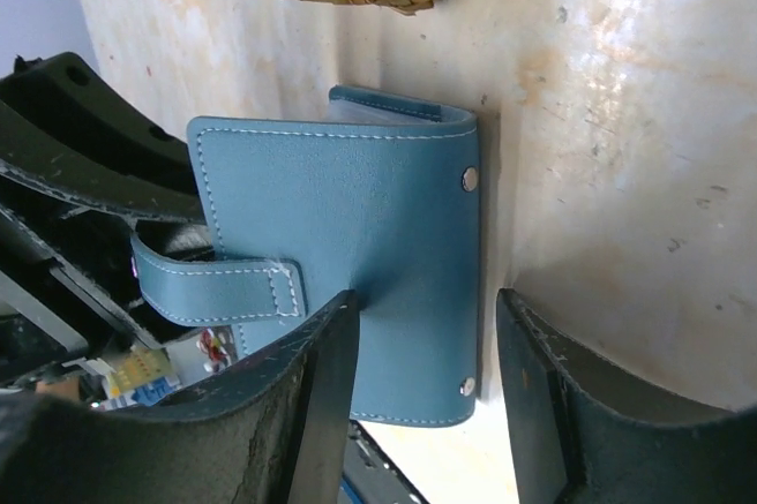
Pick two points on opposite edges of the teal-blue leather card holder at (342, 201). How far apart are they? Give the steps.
Physical size ≈ 11.0 cm
Edge pixels: (134, 250), (479, 259)
Size in the image = √((479 - 134)² + (259 - 250)²) = 345 px
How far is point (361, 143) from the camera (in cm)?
12.8
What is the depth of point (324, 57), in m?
0.187
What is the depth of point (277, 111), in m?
0.233
